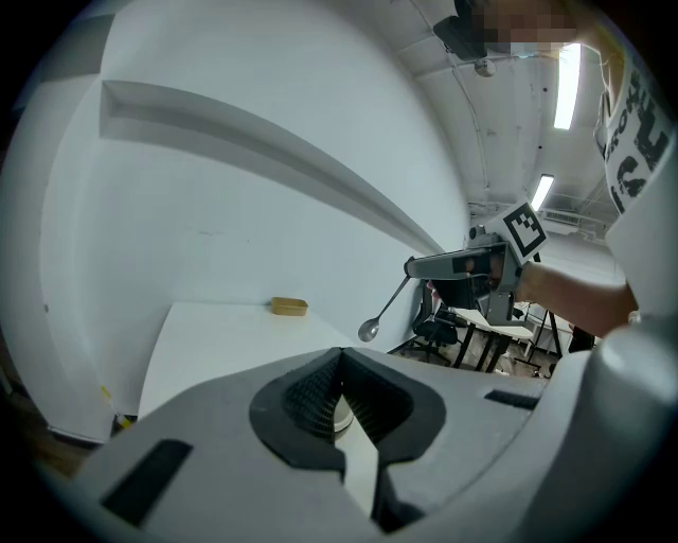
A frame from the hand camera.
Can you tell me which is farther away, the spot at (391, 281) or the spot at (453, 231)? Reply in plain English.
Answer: Farther: the spot at (453, 231)
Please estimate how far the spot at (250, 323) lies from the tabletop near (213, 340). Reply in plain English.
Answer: Around 0.164 meters, point to point.
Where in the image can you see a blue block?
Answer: There isn't a blue block in this view.
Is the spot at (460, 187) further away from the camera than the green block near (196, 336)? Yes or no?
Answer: No green block in view, so I can't say.
